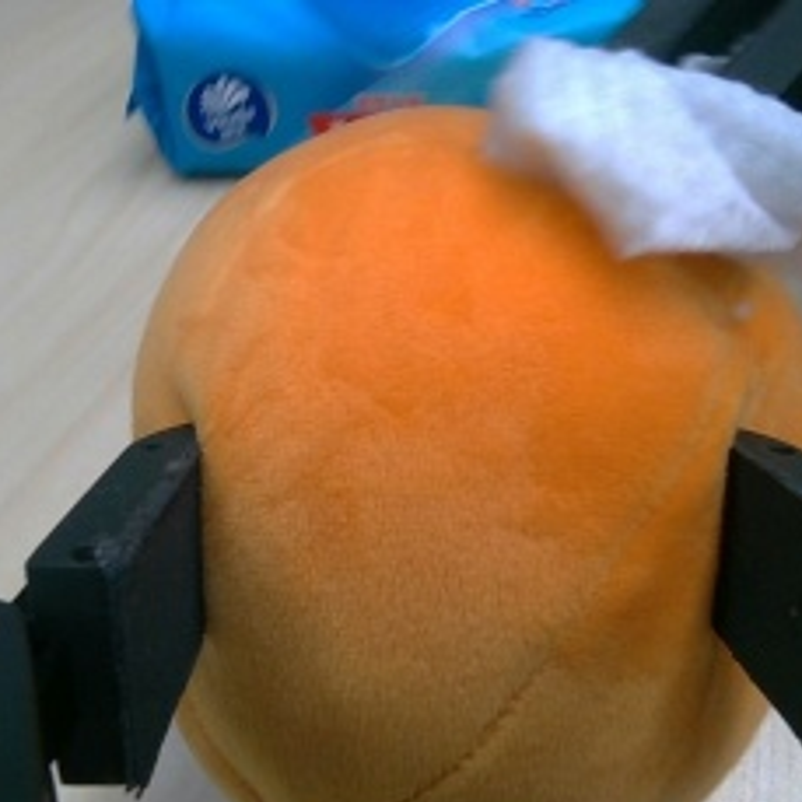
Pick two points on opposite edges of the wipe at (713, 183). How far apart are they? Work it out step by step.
True size ≈ 1.9 cm
Endpoints: (703, 249), (730, 83)
Apparent size = √((730 − 703)² + (249 − 83)²) = 168 px
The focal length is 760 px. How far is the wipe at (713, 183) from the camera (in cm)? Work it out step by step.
Depth = focal length × true size ÷ apparent size = 760 × 1.9 ÷ 168 = 8.6 cm
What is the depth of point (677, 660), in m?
0.084
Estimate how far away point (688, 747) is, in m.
0.088
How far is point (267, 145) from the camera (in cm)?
29.8
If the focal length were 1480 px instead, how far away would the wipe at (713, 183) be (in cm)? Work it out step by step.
Depth = focal length × true size ÷ apparent size = 1480 × 1.9 ÷ 168 = 16.7 cm
